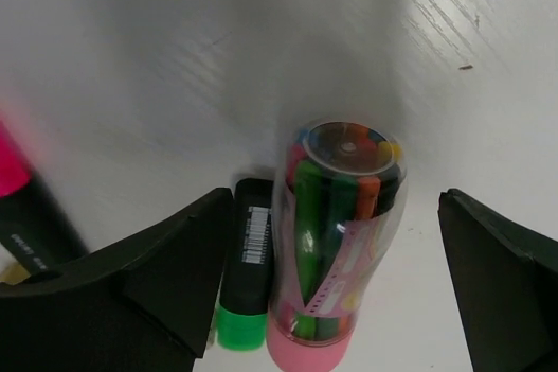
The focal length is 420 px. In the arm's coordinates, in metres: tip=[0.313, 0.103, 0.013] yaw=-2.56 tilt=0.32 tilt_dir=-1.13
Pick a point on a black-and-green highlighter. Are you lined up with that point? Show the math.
Black-and-green highlighter: at (245, 271)
Where the gripper would land: (334, 193)
Error right in the image ≈ -0.042 m
Error up in the image ≈ -0.059 m
Image right, in the arm's axes = (cos(yaw), sin(yaw)) = (cos(-2.56), sin(-2.56)) = (-0.836, -0.549)
Image up, in the arm's axes = (-sin(yaw), cos(yaw)) = (0.549, -0.836)
Move = error right × image right + error up × image up = -0.042 × (-0.836, -0.549) + (-0.059) × (0.549, -0.836) = (0.003, 0.072) m
Target = tip + move = (0.313, 0.103) + (0.003, 0.072) = (0.316, 0.175) m
Length of the move = √(0.003² + 0.072²) = 0.072 m
Lined up (within 0.02 m)? 0.072 ≥ 0.02, so no
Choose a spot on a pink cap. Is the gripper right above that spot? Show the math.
Pink cap: at (307, 358)
Where the gripper would land: (334, 193)
Error right in the image ≈ -0.014 m
Error up in the image ≈ -0.084 m
Image right, in the arm's axes = (cos(yaw), sin(yaw)) = (cos(-2.56), sin(-2.56)) = (-0.836, -0.549)
Image up, in the arm's axes = (-sin(yaw), cos(yaw)) = (0.549, -0.836)
Move = error right × image right + error up × image up = -0.014 × (-0.836, -0.549) + (-0.084) × (0.549, -0.836) = (-0.034, 0.078) m
Target = tip + move = (0.313, 0.103) + (-0.034, 0.078) = (0.279, 0.181) m
Length of the move = √((-0.034)² + 0.078²) = 0.085 m
Lined up (within 0.02 m)? 0.085 ≥ 0.02, so no
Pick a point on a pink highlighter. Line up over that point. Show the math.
Pink highlighter: at (12, 182)
Where the gripper would land: (334, 193)
Error right in the image ≈ -0.126 m
Error up in the image ≈ -0.004 m
Image right, in the arm's axes = (cos(yaw), sin(yaw)) = (cos(-2.56), sin(-2.56)) = (-0.836, -0.549)
Image up, in the arm's axes = (-sin(yaw), cos(yaw)) = (0.549, -0.836)
Move = error right × image right + error up × image up = -0.126 × (-0.836, -0.549) + (-0.004) × (0.549, -0.836) = (0.103, 0.073) m
Target = tip + move = (0.313, 0.103) + (0.103, 0.073) = (0.416, 0.176) m
Length of the move = √(0.103² + 0.073²) = 0.126 m
Already lined up (within 0.02 m)? 0.126 ≥ 0.02, so no
